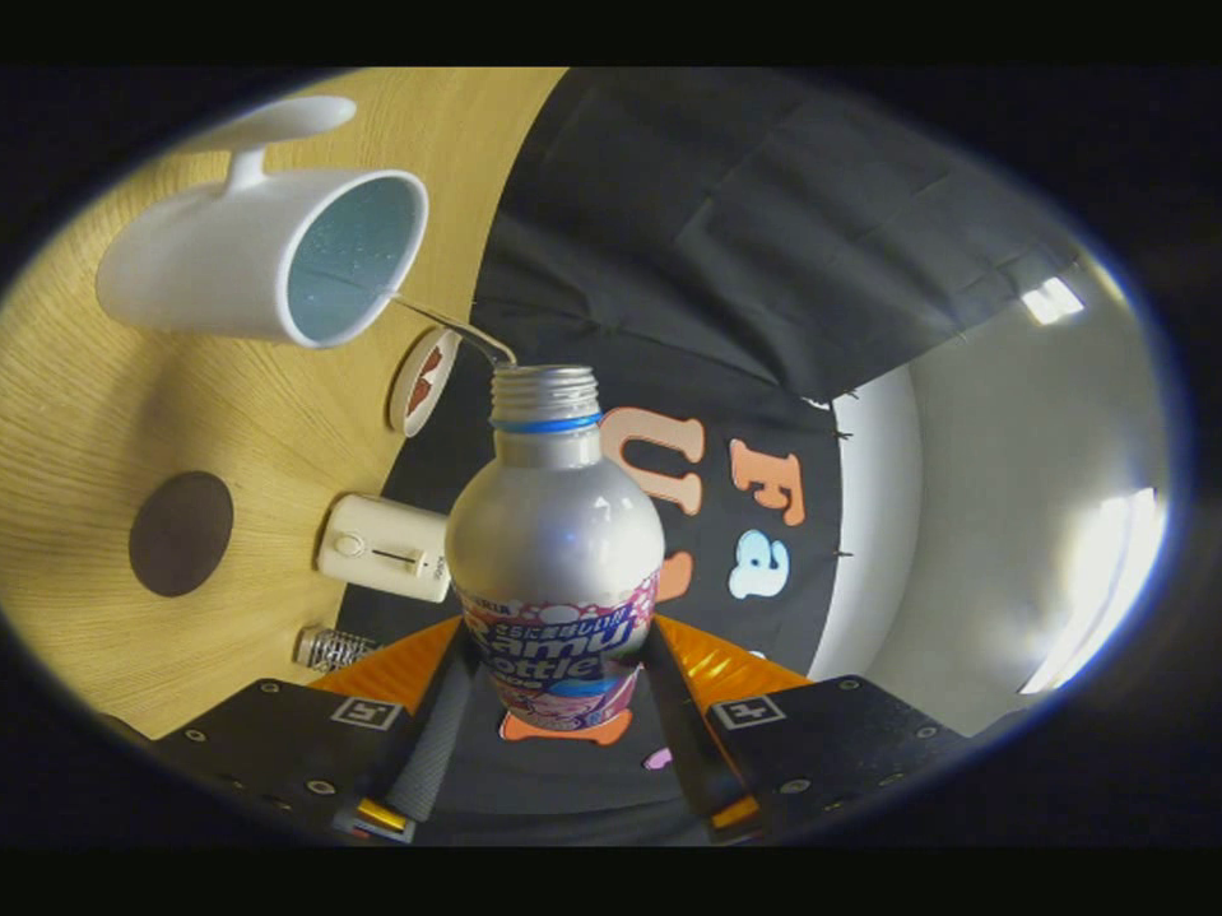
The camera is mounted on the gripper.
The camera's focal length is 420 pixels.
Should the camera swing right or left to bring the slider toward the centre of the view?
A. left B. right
A.
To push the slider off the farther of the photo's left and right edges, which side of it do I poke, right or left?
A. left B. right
A.
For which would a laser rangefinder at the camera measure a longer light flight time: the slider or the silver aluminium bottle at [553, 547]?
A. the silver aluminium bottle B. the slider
B.
